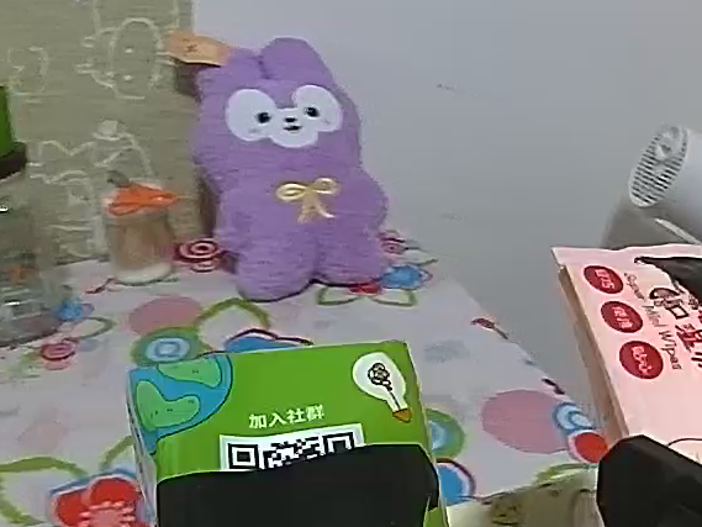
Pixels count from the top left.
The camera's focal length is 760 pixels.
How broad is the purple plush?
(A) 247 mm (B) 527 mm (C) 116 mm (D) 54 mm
(C) 116 mm
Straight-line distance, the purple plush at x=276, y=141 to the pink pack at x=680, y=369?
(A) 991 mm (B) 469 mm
(B) 469 mm
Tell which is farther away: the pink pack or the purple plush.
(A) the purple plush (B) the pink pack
(A) the purple plush
